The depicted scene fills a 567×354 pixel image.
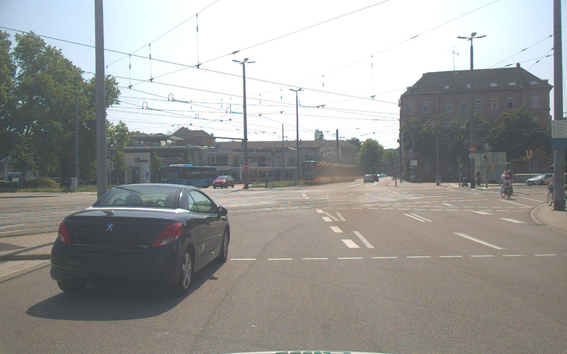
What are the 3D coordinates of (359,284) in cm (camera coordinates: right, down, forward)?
(104, 153, 692)

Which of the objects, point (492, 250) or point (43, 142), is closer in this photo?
point (492, 250)

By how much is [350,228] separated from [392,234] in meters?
1.71

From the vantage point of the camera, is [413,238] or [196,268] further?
[413,238]

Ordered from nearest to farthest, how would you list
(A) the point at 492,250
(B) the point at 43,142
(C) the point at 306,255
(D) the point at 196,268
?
(D) the point at 196,268 → (C) the point at 306,255 → (A) the point at 492,250 → (B) the point at 43,142

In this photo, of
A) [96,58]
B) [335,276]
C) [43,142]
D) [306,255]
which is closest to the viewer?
[335,276]

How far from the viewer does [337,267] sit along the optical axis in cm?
824

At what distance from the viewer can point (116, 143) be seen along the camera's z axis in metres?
74.4

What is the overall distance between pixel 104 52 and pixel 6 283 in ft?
23.0

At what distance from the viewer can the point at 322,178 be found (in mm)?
72969

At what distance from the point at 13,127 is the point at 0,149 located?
29.3 ft

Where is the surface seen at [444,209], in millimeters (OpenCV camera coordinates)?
(7046, 1508, 21540)

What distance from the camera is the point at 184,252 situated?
20.1 feet

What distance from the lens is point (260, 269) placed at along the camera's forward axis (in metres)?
8.08

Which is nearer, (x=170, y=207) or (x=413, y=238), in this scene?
(x=170, y=207)

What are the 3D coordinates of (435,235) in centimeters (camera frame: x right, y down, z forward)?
(400, 159, 1298)

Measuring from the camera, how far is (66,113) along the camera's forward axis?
6351 centimetres

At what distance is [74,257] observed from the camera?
5622 mm

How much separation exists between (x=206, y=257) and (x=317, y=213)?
12356 millimetres

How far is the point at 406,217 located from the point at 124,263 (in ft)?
46.3

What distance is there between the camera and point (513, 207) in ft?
74.2

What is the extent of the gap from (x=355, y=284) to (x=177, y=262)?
261 cm

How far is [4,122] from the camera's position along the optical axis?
186 feet
